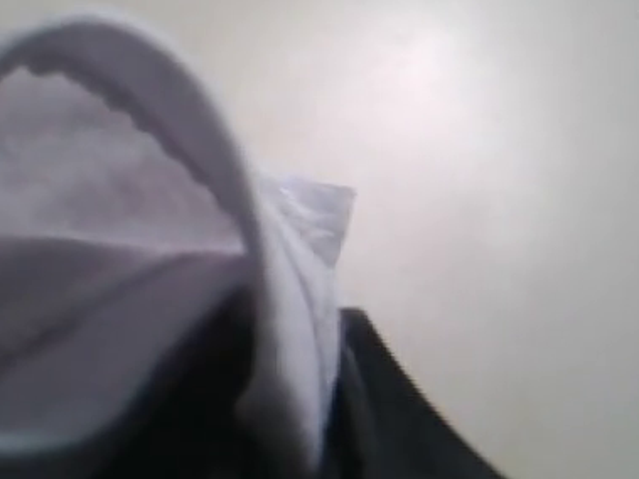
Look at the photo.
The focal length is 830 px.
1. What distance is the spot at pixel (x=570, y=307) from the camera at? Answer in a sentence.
I'd say 35.9 cm.
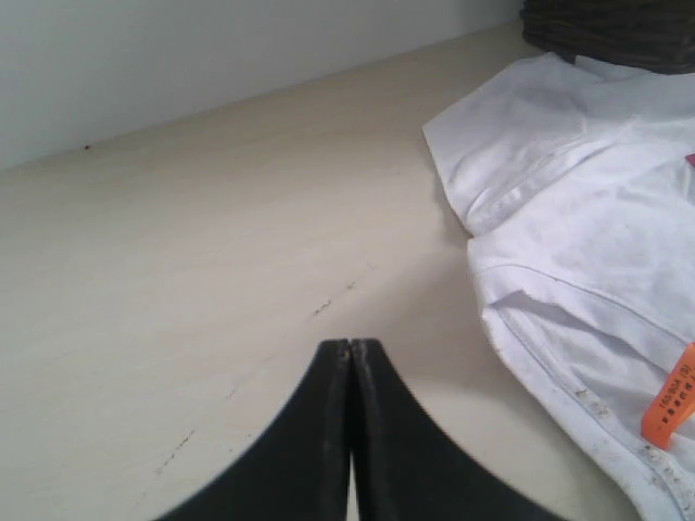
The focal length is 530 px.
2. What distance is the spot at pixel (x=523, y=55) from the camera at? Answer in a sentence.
I'd say 55.6 cm.
